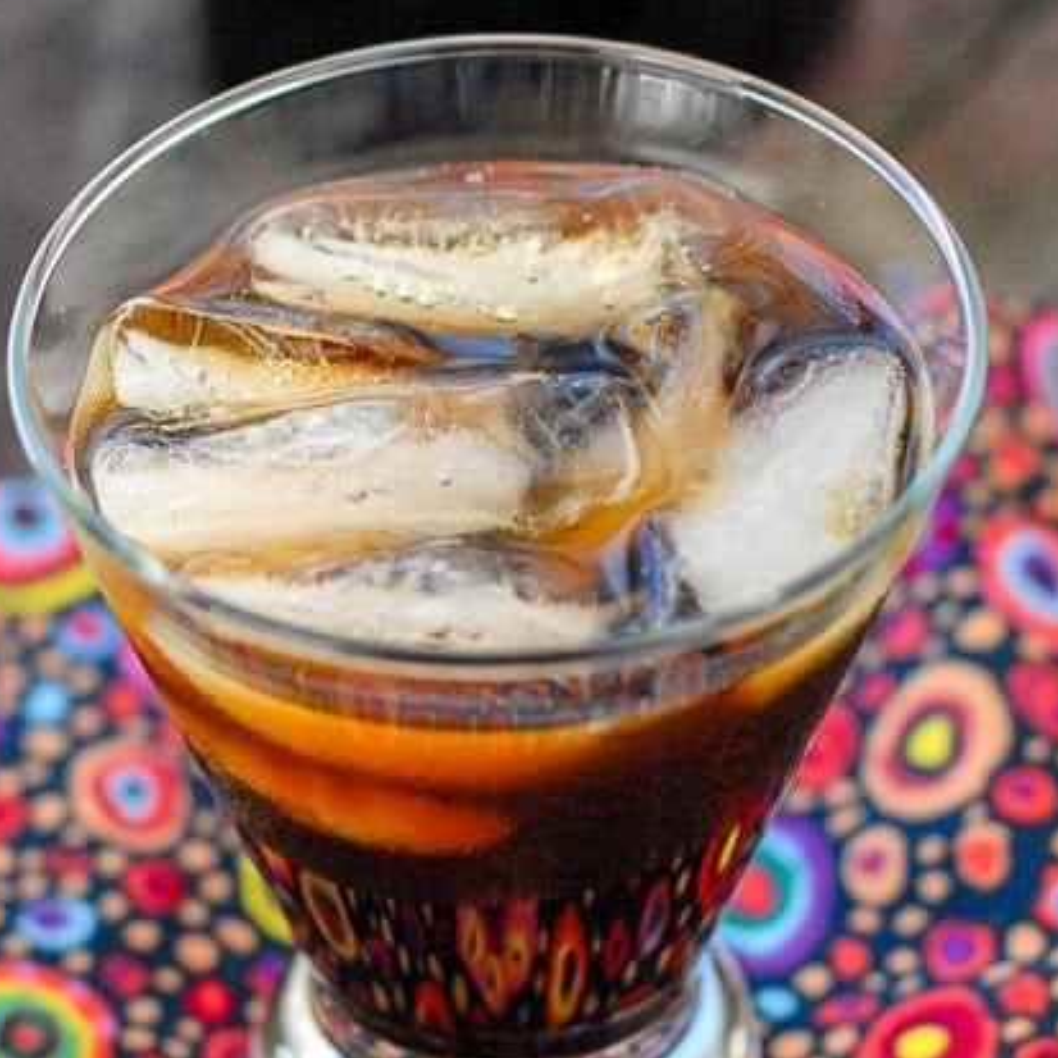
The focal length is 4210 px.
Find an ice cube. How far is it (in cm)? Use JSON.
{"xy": [318, 475], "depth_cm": 45.0}
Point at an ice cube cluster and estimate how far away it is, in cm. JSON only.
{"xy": [498, 413], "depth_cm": 45.7}
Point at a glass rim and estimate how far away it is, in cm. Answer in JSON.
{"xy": [505, 654], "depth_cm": 41.4}
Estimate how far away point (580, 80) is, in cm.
50.0
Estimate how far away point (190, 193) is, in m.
0.489
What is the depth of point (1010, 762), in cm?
52.8
